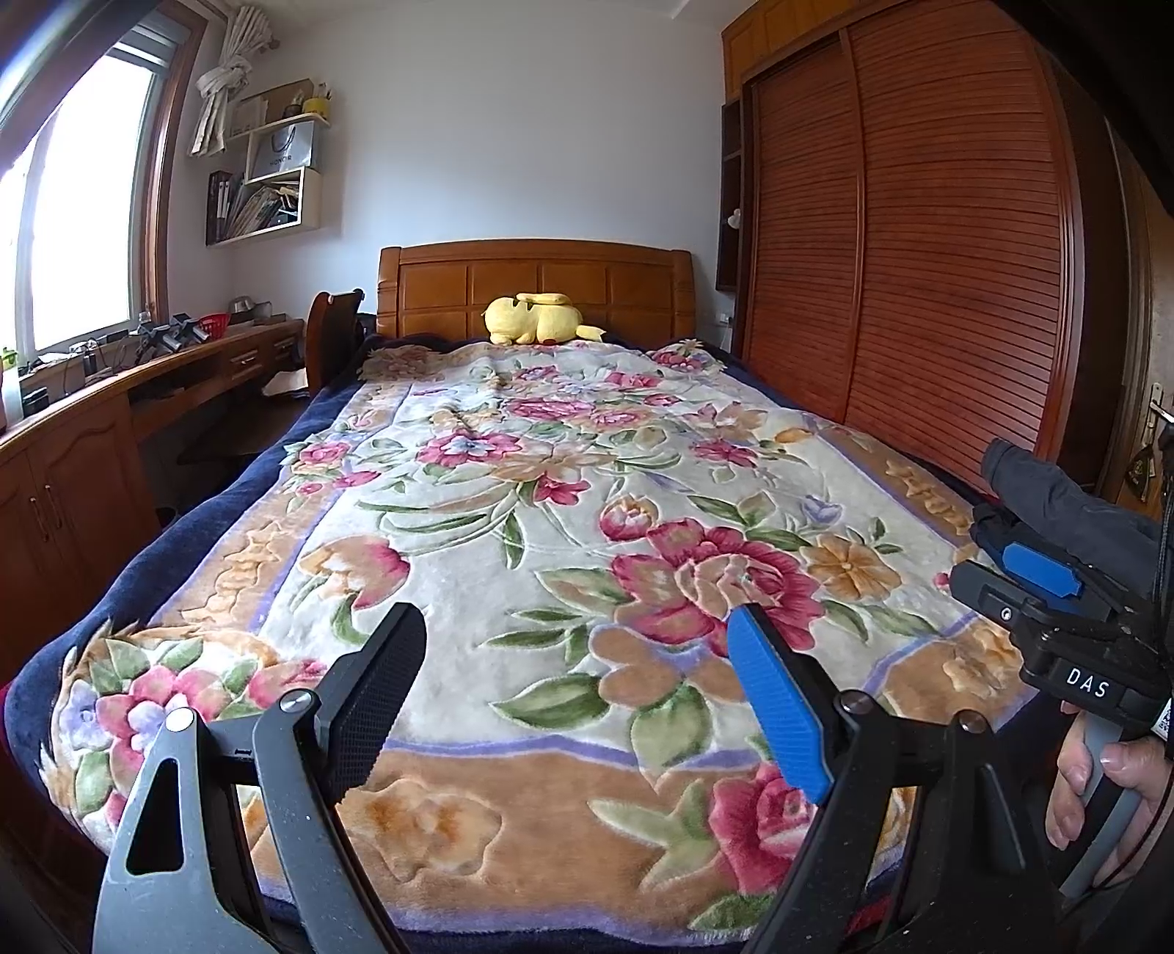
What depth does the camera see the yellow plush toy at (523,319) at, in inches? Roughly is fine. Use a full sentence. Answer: The camera sees the yellow plush toy at (523,319) at a depth of 62 inches.
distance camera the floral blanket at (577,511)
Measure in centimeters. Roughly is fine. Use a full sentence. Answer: The camera sees the floral blanket at (577,511) at a depth of 64 centimeters.
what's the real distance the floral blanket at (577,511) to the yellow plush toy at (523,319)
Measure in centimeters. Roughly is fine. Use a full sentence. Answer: Between the floral blanket at (577,511) and the yellow plush toy at (523,319), the distance is 116 centimeters.
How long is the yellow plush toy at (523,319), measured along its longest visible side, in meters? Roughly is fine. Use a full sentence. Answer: The real-world length of the yellow plush toy at (523,319) comes to approximately 0.36 meters.
